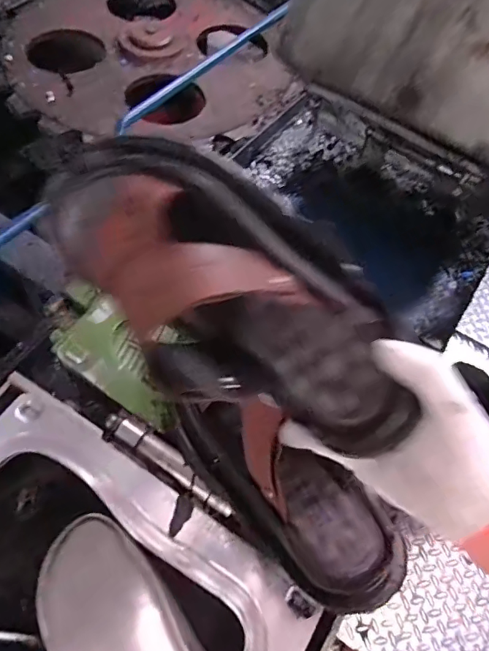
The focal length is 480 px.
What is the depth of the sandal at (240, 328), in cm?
33.6
